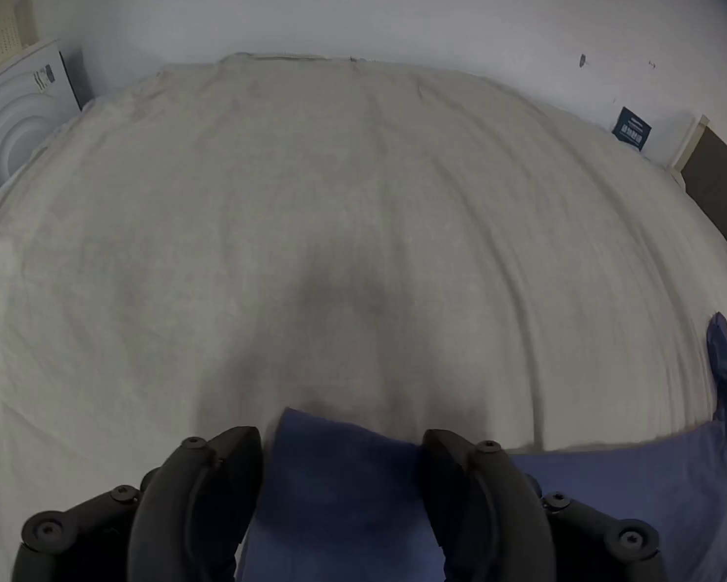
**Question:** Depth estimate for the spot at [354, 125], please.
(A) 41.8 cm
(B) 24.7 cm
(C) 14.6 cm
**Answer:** B

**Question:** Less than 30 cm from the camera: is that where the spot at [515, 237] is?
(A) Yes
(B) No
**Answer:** A

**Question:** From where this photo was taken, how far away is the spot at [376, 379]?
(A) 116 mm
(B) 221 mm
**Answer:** A

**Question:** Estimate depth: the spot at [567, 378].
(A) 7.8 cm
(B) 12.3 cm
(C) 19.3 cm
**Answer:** B

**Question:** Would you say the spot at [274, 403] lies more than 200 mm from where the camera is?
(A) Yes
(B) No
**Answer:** B

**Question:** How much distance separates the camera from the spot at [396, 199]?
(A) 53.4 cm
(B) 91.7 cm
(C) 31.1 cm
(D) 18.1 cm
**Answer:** D

